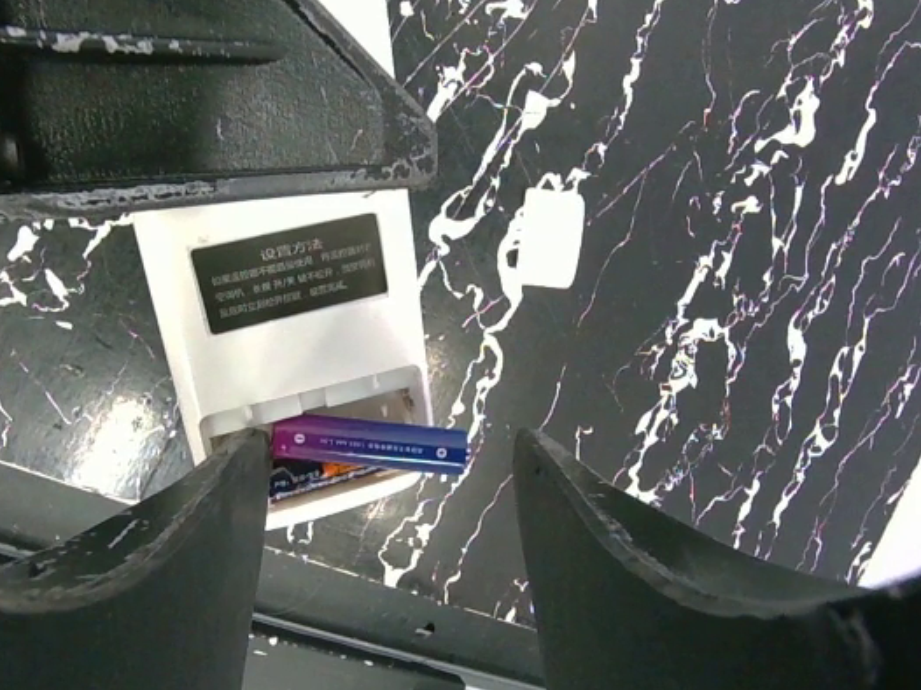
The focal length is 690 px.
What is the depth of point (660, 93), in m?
0.369
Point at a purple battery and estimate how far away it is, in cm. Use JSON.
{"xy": [309, 436], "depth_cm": 14.5}
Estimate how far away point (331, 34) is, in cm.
11.8
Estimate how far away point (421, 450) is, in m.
0.145
